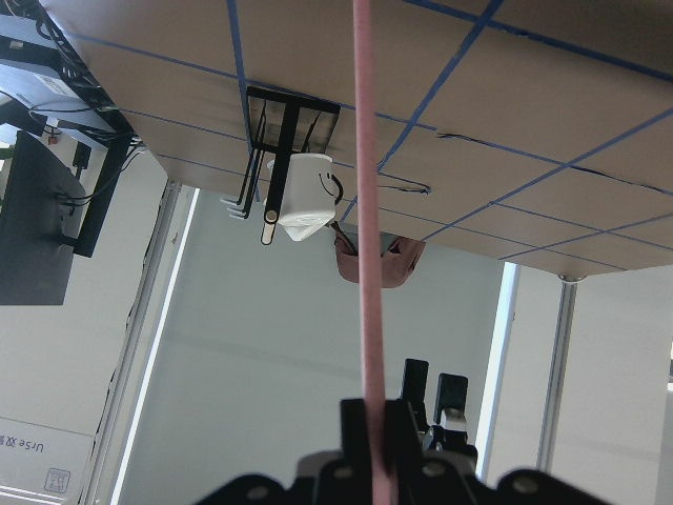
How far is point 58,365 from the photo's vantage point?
2.246m

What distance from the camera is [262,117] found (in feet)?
2.411

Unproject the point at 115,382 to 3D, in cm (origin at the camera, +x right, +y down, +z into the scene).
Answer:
(-56.5, 32.8, 123.5)

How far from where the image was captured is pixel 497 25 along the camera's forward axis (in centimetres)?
44.6

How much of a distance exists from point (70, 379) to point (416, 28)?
2.342 metres

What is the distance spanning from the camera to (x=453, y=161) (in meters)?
0.779

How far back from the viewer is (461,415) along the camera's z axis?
1.179ft

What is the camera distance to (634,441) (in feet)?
8.038

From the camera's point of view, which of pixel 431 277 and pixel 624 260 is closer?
pixel 624 260

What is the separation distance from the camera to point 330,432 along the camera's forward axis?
7.909 feet

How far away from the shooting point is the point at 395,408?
149 mm

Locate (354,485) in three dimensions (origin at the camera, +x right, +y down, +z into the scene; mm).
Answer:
(4, 51, 108)

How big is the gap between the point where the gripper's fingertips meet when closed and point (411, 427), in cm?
2.6

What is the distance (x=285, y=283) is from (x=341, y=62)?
1.980m

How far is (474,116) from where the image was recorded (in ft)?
2.038

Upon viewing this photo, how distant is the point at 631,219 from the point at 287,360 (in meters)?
1.854

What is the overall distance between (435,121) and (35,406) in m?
2.328

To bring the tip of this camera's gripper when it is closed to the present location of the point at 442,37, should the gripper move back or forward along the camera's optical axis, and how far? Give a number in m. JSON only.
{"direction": "forward", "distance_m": 0.320}

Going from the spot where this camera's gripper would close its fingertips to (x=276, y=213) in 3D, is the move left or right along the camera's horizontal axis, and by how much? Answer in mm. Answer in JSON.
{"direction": "left", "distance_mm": 94}

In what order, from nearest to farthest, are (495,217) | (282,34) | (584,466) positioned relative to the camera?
(282,34) < (495,217) < (584,466)

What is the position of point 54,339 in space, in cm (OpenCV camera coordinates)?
(-131.8, 40.2, 226.0)

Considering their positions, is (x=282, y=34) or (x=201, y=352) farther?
(x=201, y=352)

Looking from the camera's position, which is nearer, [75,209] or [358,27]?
[358,27]

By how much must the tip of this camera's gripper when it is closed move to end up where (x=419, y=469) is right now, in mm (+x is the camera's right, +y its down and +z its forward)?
(7, -7, -47)

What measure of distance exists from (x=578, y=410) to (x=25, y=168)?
254.8cm

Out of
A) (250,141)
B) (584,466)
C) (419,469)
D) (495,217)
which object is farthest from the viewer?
(584,466)

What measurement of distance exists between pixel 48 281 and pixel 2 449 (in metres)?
1.530
